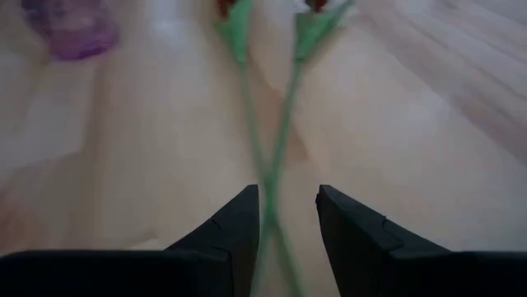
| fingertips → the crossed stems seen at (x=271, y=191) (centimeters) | 4 |
